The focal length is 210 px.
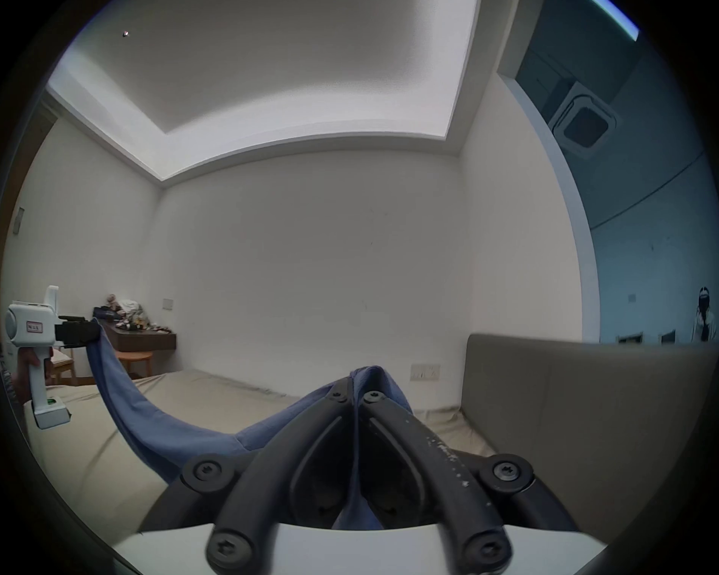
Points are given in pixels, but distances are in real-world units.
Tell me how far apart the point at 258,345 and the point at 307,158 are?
150.8 cm

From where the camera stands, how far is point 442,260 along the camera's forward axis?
4.252ft

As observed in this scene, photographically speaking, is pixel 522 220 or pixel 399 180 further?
pixel 399 180

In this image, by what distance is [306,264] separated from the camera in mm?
1385

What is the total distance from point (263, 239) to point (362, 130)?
3.700 feet

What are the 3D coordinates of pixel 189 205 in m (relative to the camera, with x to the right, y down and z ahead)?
(-1.736, -0.838, 1.629)

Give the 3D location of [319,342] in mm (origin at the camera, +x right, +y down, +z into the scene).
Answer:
(-247, 342, 1294)

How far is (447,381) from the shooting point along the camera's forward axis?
3.855ft

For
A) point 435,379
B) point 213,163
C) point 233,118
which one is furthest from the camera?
point 213,163

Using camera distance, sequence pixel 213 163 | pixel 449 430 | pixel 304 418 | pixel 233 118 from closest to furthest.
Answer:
pixel 304 418, pixel 449 430, pixel 233 118, pixel 213 163

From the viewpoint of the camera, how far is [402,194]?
55.14 inches

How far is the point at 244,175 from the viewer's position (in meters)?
1.591

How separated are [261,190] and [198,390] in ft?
5.095

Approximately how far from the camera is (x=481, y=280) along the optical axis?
3.757 feet

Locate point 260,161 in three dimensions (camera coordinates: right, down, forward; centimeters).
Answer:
(-90.4, -114.9, 159.9)

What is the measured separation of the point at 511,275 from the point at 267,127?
214.3 cm

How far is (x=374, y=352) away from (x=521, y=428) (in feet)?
2.965

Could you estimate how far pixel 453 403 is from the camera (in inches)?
45.09

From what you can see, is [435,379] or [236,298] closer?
[435,379]

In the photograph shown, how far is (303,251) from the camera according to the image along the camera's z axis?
1.401 m

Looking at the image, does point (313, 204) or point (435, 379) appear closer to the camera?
point (435, 379)

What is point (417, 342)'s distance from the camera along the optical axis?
1.235 meters

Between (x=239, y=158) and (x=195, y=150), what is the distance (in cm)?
72.8
